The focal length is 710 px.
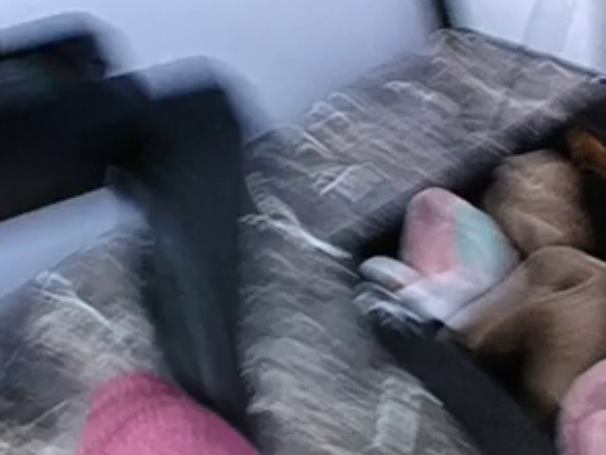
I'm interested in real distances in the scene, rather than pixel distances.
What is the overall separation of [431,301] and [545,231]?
111mm

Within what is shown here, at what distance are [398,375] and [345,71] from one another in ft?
1.475

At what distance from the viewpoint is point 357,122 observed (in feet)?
2.225

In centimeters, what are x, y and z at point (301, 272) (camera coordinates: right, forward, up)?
(-0.1, 53.3, -3.4)

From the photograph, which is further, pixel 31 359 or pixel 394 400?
pixel 31 359

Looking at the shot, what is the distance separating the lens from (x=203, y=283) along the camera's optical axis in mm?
126

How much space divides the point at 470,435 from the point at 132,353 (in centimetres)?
27.0

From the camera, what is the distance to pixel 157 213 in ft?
0.421

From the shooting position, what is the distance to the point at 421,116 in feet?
2.134

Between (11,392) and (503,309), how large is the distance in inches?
15.20

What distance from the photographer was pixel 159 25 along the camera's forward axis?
654 millimetres

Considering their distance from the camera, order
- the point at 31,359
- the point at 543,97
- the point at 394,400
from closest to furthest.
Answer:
1. the point at 394,400
2. the point at 31,359
3. the point at 543,97

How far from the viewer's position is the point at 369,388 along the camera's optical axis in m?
0.429

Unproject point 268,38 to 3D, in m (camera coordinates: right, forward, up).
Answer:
(-0.033, 0.722, 0.198)

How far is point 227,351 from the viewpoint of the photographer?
0.419 ft

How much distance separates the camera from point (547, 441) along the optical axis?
282 mm

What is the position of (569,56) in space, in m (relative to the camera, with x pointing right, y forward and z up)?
(0.272, 0.670, 0.172)

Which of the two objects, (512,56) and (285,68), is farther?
(285,68)

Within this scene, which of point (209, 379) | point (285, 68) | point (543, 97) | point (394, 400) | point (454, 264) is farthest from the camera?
point (285, 68)

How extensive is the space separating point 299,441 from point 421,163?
27.7 centimetres

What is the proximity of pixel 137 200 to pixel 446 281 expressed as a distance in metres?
0.244

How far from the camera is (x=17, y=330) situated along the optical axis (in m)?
0.582

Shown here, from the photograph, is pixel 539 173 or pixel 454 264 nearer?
pixel 454 264
